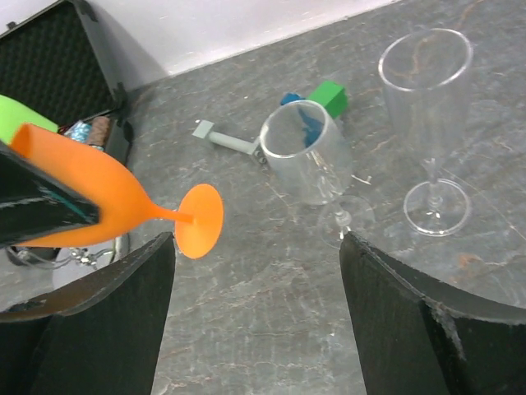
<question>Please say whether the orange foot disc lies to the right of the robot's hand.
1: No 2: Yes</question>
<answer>1</answer>
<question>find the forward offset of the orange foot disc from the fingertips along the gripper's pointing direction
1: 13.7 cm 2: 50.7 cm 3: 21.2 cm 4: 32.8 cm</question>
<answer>1</answer>
